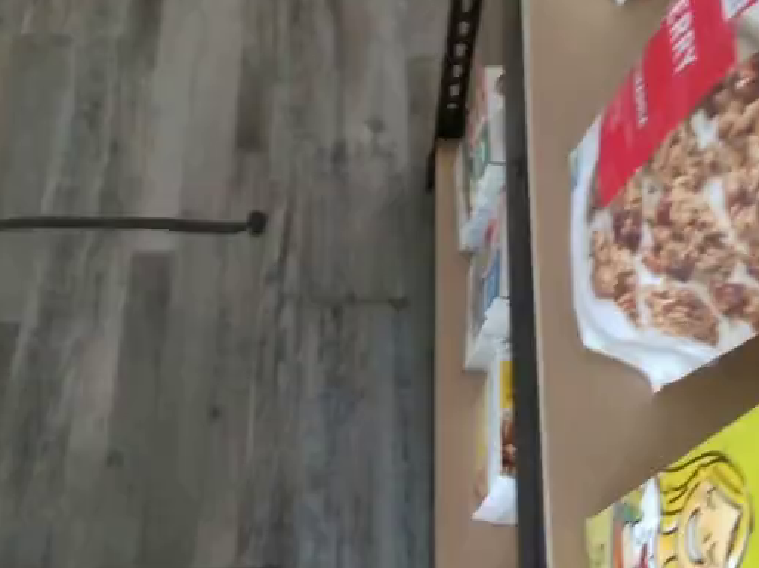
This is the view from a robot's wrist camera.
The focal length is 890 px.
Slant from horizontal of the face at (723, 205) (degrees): 74
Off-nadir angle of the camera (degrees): 26
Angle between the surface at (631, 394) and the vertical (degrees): 90
